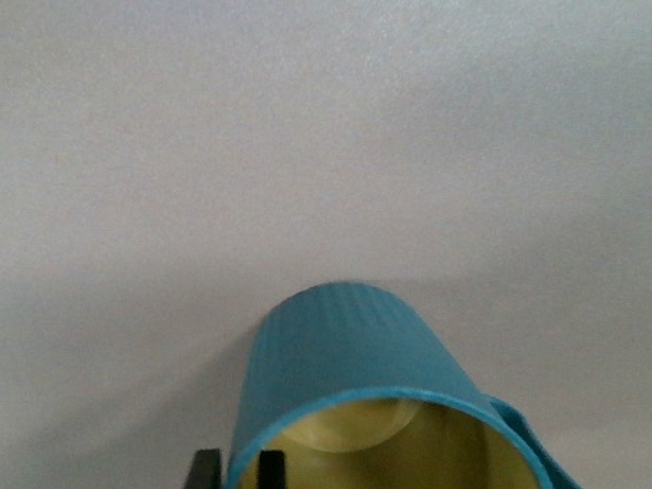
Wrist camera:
Please report the distance between the lens and pixel (494,263). Measure in cm. A rough figure will do. Tell me briefly.
Approximately 22 centimetres.
From where this photo was taken, how far away is pixel (302,106), in cm? A rough figure will do. Tell me briefly.
About 20 centimetres.
How far back from the lens is pixel (520,264), in cm? A rough figure will do. Answer in a sentence.
Pixel (520,264) sits about 22 centimetres away.
Give me the depth of pixel (491,208). Measure in cm. A rough figure will do. Tell me briefly.
Roughly 22 centimetres.
How far off is pixel (571,253) from whoever took this picture, in cm? A rough figure will do. Tell me briefly.
Somewhere near 22 centimetres.
